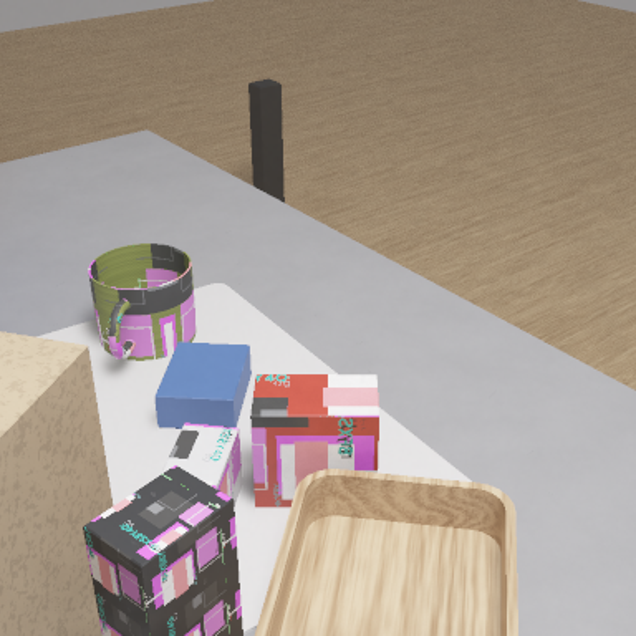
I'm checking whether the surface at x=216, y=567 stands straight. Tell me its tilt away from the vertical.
0 degrees
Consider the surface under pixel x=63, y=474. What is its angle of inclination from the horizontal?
90 degrees
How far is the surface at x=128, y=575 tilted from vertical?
0 degrees
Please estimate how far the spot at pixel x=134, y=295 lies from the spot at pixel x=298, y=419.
24.3cm
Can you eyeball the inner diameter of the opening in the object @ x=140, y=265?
8.8cm
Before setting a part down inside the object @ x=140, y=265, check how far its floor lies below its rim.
7.1cm
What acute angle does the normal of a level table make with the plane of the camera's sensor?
30 degrees
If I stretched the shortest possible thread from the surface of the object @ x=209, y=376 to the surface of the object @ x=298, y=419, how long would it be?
4.5cm
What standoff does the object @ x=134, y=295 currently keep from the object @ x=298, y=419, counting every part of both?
16.5cm
